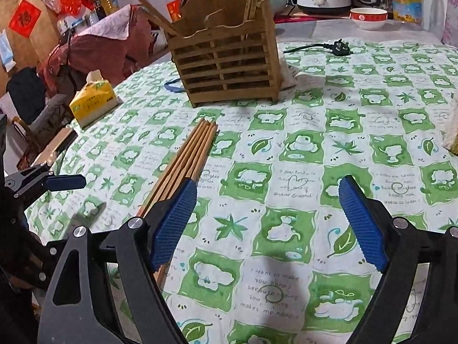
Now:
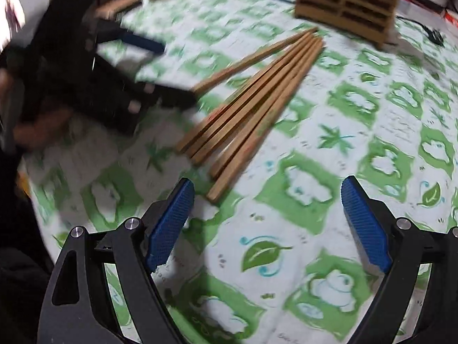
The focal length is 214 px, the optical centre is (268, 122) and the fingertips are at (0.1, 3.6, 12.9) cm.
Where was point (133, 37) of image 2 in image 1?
[58, 180]
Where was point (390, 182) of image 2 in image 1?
[290, 247]
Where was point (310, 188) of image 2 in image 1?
[215, 276]
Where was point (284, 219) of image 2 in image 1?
[201, 305]
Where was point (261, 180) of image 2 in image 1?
[180, 278]
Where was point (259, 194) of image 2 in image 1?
[180, 289]
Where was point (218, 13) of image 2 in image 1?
[132, 128]
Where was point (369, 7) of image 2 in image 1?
[247, 68]
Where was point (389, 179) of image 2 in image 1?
[288, 245]
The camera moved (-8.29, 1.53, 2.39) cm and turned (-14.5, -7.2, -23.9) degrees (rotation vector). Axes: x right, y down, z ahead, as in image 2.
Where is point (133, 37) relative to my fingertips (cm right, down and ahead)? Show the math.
In image 1: (58, 180)
Lens distortion: too large to triangulate
Depth by eye ≈ 17.8 cm
Right of the camera ≈ -14.0 cm
Down from the camera ≈ -8.9 cm
Offset = (right, down, depth) - fingertips = (-14.0, -8.9, 17.8) - (0.1, 3.6, 12.9) = (-14.1, -12.5, 4.9) cm
Between the fingers? no
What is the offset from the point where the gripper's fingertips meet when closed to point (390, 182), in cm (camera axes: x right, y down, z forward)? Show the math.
In image 1: (290, 247)
Lens distortion: too large to triangulate
Depth by eye ≈ 12.8 cm
Right of the camera ≈ 8.6 cm
Down from the camera ≈ 4.2 cm
Offset = (right, down, depth) - fingertips = (8.6, 4.2, 12.8) - (0.1, 3.6, 12.9) = (8.5, 0.6, -0.1) cm
Between the fingers? no
